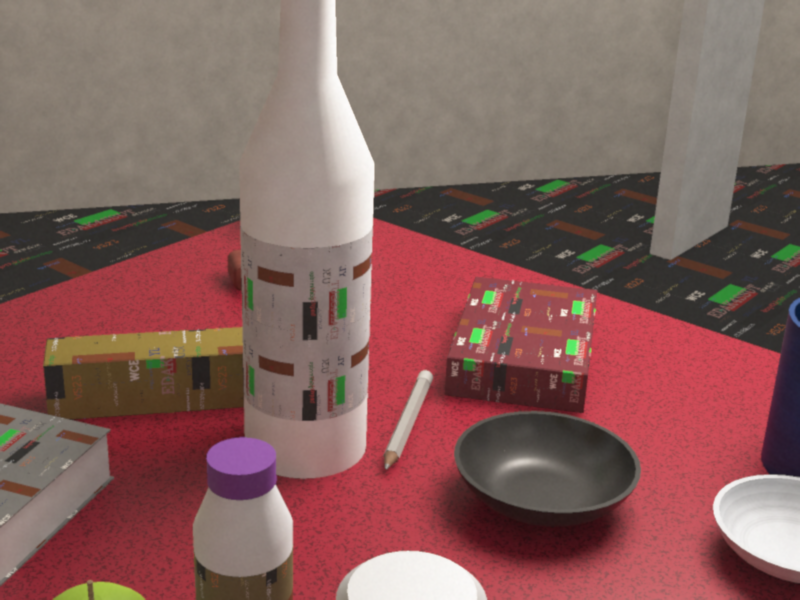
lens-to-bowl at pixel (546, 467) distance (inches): 28.5
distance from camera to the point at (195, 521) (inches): 20.6
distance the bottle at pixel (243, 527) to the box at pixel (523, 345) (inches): 13.8
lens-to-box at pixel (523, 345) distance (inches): 32.1
